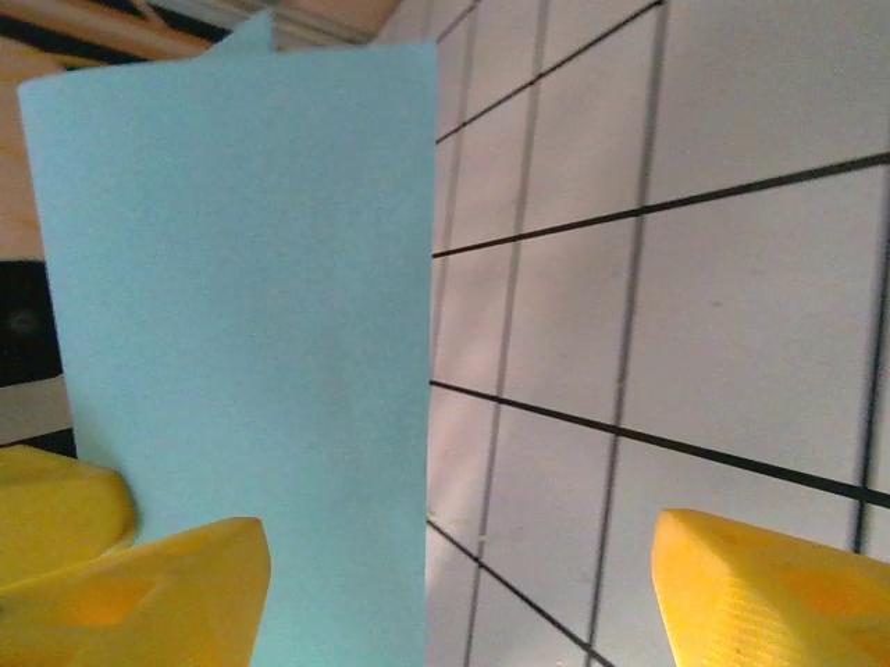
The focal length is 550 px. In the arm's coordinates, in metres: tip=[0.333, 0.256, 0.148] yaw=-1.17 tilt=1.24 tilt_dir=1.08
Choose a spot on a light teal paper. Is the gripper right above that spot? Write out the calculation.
Light teal paper: pixel (237, 204)
Spot straight below the gripper: (886, 538)
Offset right in the image ≈ -0.012 m
Offset up in the image ≈ 0.063 m
Image right, in the arm's axes = (cos(yaw), sin(yaw)) = (cos(-1.17), sin(-1.17)) = (0.390, -0.921)
Image up, in the arm's axes = (-sin(yaw), cos(yaw)) = (0.921, 0.390)
Move = offset right * image right + offset up * image up = -0.012 * (0.390, -0.921) + 0.063 * (0.921, 0.390) = (0.053, 0.036) m
Target = tip + move = (0.333, 0.256) + (0.053, 0.036) = (0.386, 0.292) m
Length of the move = sqrt(0.053^2 + 0.036^2) = 0.064 m
Lined up (within 0.02 m)? 0.064 >= 0.02, so no
